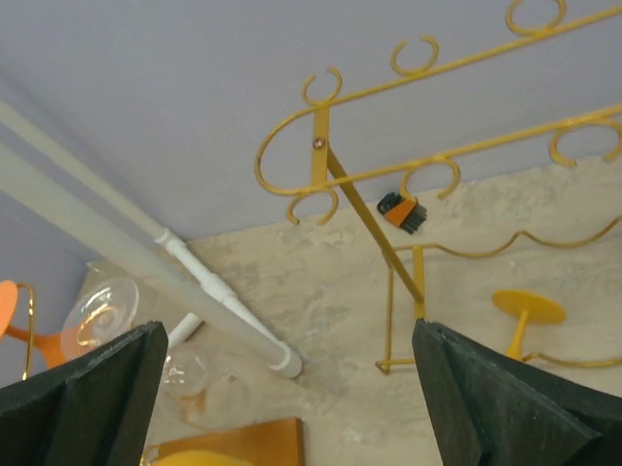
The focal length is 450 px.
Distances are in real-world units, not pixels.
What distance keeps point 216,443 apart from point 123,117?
459 millimetres

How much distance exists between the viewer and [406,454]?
495 millimetres

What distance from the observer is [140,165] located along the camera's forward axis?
0.702 m

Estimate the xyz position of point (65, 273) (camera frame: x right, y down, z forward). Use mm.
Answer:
(-515, 85, 925)

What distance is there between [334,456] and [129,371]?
479 mm

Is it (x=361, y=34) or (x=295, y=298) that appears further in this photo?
(x=295, y=298)

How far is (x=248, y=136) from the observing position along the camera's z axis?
2.072 feet

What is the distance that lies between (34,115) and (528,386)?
0.727 metres

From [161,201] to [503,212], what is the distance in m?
0.540

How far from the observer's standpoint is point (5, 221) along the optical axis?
0.828m

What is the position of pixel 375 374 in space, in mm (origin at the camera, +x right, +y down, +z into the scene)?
(79, 175, 560)

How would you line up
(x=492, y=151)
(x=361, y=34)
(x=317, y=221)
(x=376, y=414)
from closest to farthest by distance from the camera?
(x=361, y=34)
(x=376, y=414)
(x=492, y=151)
(x=317, y=221)

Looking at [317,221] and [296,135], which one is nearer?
[296,135]

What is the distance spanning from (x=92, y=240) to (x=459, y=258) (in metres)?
0.443

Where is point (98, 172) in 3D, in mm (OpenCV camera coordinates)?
(-348, -98, 723)

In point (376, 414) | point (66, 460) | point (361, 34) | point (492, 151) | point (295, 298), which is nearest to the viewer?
point (66, 460)

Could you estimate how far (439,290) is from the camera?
1.918 ft

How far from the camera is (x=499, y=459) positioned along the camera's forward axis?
0.088 meters

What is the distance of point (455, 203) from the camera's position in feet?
2.117

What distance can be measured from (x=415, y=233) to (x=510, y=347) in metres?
0.202

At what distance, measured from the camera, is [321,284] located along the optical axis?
667mm

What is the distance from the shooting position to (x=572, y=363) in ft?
1.549

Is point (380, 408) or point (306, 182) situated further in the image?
point (306, 182)
